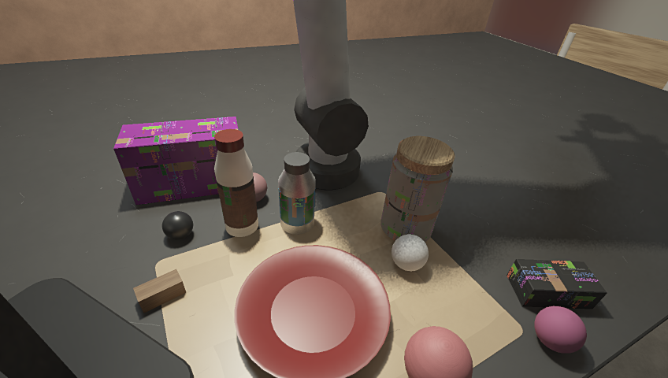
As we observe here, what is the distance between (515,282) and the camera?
0.387 metres

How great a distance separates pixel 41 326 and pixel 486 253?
0.488 meters

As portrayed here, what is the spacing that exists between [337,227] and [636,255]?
0.400m

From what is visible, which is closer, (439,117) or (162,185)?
(162,185)

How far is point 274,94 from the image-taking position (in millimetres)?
803

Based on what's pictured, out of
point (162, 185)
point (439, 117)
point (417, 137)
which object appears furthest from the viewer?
point (439, 117)

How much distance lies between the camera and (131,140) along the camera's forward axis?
1.399ft

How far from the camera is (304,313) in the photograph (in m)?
0.346

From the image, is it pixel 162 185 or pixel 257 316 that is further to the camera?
pixel 162 185

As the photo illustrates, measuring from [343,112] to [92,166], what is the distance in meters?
0.409

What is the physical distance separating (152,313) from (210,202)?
0.575 feet

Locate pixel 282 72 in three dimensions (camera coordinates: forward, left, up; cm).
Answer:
(92.8, 14.3, 32.3)

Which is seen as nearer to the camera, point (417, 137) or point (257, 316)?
point (257, 316)

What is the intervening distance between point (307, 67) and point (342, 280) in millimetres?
266

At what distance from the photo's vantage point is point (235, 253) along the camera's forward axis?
409 millimetres

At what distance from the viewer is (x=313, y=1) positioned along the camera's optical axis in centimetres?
37.0

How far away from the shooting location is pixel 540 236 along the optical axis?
465 mm

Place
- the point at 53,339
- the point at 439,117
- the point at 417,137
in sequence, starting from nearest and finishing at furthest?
the point at 53,339 → the point at 417,137 → the point at 439,117

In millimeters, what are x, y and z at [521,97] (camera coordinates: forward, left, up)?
(883, -492, 242)

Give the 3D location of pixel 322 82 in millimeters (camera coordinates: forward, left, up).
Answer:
(431, 15, 137)

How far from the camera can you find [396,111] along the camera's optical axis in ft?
2.513

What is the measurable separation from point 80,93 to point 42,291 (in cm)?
57.5

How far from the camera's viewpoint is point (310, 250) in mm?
396
